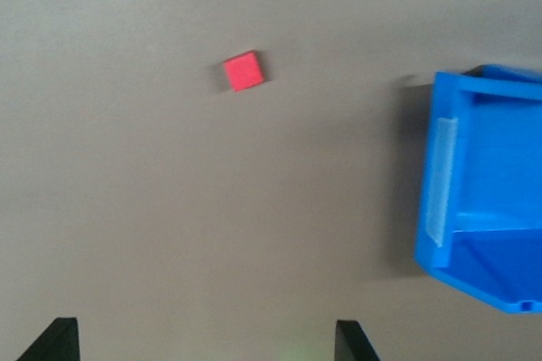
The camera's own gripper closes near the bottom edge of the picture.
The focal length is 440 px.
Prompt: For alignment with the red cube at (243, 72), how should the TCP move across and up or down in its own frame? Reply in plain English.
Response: To center the red cube at (243, 72) on the tool axis, the gripper moves 0.8 inches to the right and 6.2 inches up.

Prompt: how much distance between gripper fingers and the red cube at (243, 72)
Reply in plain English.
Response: From the fingertips, the distance to the red cube at (243, 72) comes to 14.8 inches.

